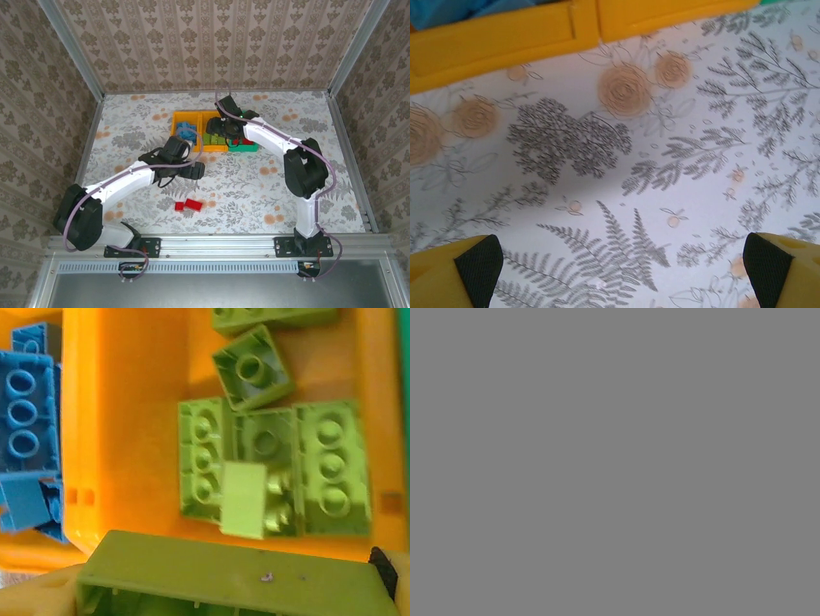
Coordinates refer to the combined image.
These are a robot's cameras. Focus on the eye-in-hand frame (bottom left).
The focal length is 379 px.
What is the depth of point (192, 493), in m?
0.204
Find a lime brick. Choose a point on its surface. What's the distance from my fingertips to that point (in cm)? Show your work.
Where the fingertips would meet: at (230, 577), depth ≈ 9.3 cm
Lime brick: at (238, 606), depth ≈ 6.9 cm
Forward = object depth − fingertip depth = 6.9 − 9.3 = -2.4 cm
Right of the fingertips ≈ 0.1 cm
Down from the fingertips ≈ -0.4 cm
Total distance = √(forward² + right² + down²) = √((-2.4)² + 0.1² + (-0.4)²) = 2.4 cm
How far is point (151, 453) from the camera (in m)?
0.180
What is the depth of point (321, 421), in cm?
18.3
